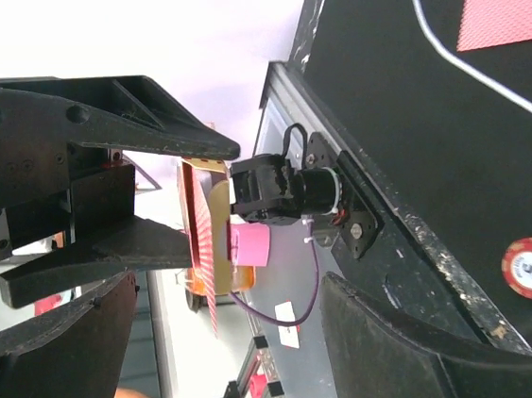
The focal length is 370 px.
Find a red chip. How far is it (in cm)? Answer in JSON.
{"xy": [516, 266], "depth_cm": 26.8}
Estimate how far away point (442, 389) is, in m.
0.062
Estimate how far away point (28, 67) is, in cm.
58.3
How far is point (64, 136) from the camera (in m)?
0.173
